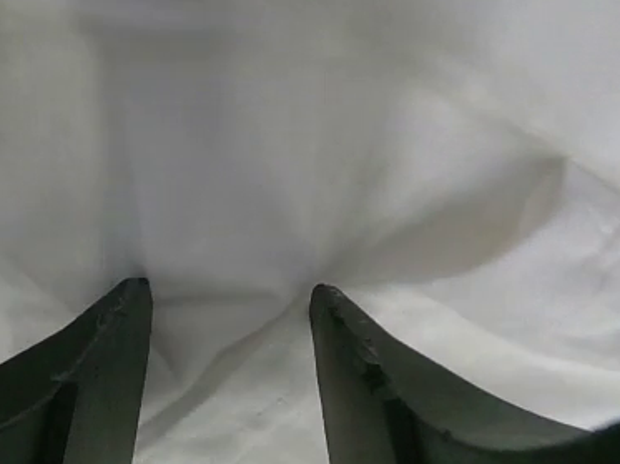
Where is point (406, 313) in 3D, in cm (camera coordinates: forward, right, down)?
(15.4, 2.2, 1.9)

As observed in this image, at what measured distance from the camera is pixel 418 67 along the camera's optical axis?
128 millimetres

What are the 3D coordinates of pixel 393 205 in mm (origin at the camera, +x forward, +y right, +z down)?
(141, 17, -6)

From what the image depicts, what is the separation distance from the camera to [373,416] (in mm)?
90

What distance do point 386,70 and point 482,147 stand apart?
1.03 inches

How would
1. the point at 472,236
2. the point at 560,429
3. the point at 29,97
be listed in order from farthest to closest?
the point at 472,236, the point at 29,97, the point at 560,429

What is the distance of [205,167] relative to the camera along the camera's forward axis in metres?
0.134

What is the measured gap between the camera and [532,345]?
0.520 ft

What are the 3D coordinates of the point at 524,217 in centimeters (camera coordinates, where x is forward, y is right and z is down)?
(14.5, 4.6, -0.3)

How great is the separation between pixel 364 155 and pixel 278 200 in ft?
0.067

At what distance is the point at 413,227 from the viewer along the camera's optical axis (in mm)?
144

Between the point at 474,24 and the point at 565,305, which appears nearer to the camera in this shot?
the point at 474,24

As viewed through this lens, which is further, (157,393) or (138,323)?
(157,393)

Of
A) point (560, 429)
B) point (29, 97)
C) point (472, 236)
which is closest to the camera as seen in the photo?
point (560, 429)

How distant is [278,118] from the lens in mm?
131

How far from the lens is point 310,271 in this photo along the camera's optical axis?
14.8cm

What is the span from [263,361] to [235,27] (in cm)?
8.1

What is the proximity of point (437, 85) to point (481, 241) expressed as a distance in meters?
0.037

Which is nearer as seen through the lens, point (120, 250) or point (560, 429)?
point (560, 429)

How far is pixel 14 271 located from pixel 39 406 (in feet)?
0.264

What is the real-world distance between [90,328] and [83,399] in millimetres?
22

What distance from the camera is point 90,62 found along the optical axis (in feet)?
0.397

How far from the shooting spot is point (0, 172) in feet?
0.430
